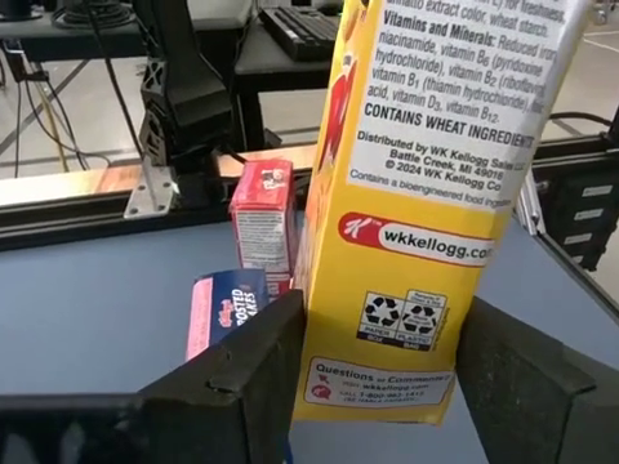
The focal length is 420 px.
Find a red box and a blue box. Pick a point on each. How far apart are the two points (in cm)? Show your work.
Red box: pixel (265, 219), depth ≈ 30.6 cm
Blue box: pixel (226, 309), depth ≈ 21.6 cm
Offset across the image ≈ 5.0 cm
Depth offset = 30.6 - 21.6 = 9.0 cm
Straight-line distance = √(offset across the image² + depth offset²) = √(5.0² + 9.0²) = 10.3 cm
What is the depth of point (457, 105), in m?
0.077
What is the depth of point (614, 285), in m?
1.426
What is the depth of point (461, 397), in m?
0.309
